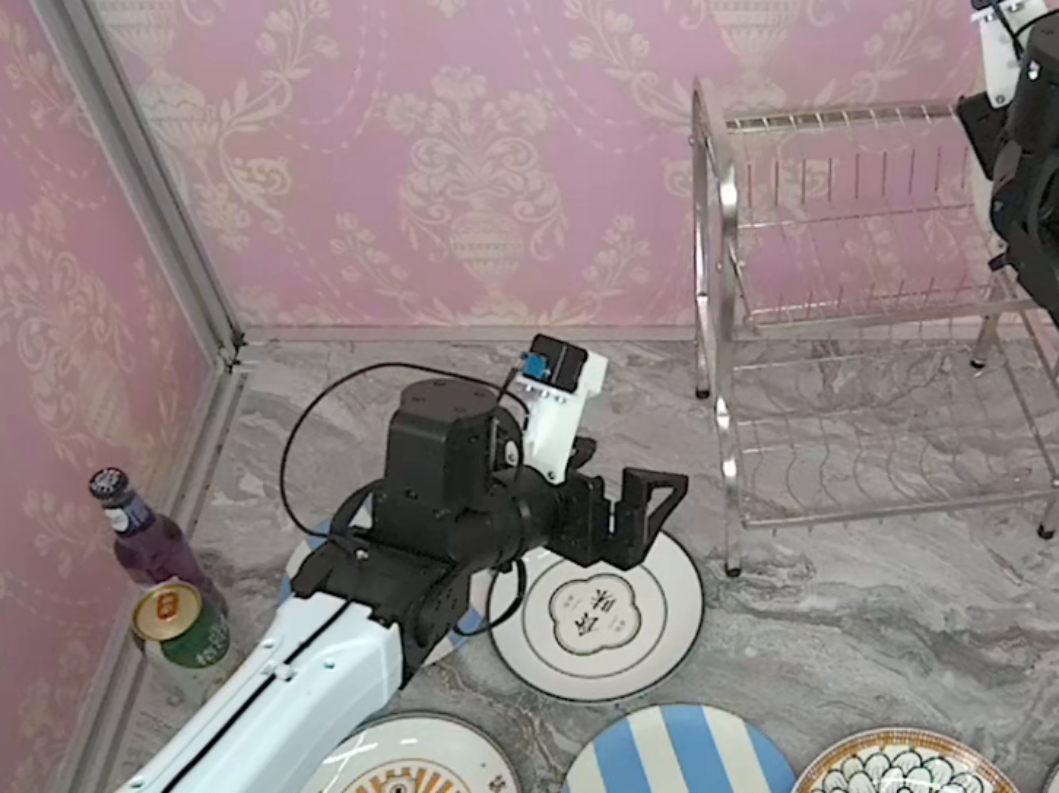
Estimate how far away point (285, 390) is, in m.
1.19
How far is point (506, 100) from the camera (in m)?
1.04
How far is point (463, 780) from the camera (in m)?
0.91
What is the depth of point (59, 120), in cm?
96.8
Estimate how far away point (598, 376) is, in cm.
73.1
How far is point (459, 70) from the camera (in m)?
1.02
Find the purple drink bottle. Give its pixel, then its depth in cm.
(149, 546), 89.5 cm
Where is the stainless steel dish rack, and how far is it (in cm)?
(843, 367), 120.8 cm
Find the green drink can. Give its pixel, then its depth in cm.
(189, 627), 88.1 cm
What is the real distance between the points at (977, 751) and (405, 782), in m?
0.48
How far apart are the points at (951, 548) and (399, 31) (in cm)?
71.0
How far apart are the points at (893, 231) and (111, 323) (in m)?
0.80
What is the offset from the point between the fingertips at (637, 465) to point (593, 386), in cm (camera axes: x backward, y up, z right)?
8.9, 5.5, -2.5
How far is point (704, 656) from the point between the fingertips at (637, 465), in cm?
24.6
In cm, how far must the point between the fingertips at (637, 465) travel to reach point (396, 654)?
28.1
